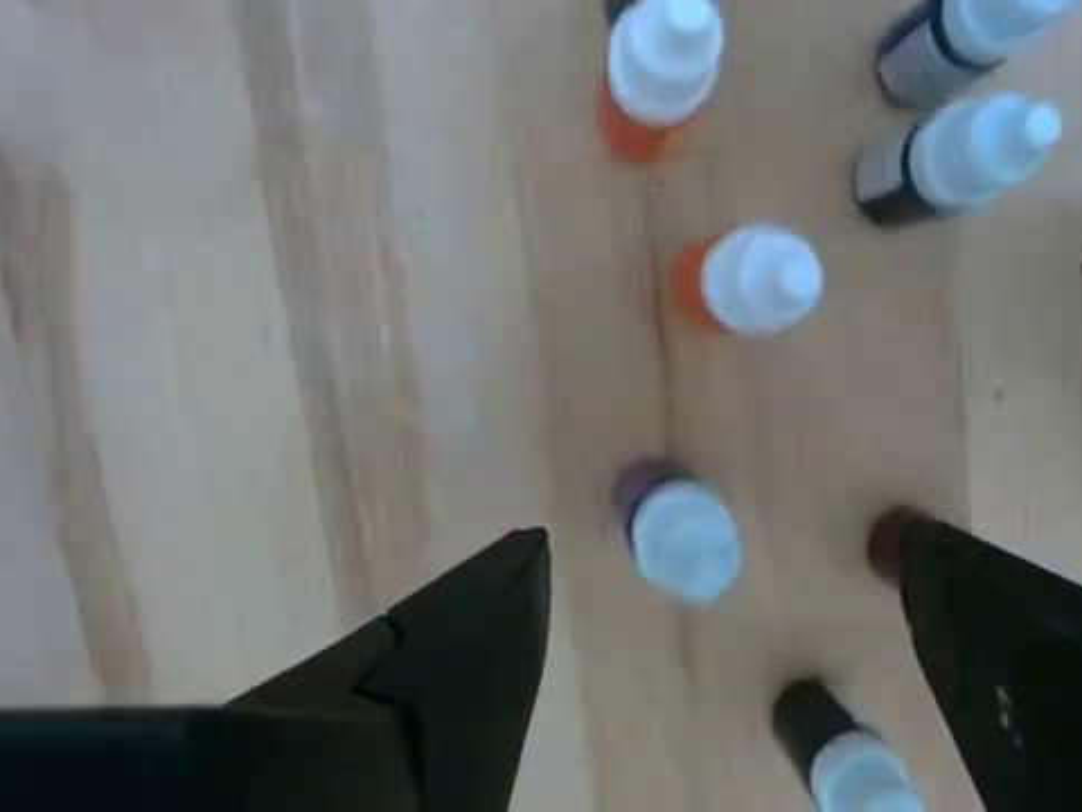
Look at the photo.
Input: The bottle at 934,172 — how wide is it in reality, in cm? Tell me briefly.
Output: Something like 1.7 centimeters.
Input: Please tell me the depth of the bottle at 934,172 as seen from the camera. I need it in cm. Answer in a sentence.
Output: I'd estimate 12.5 centimeters.
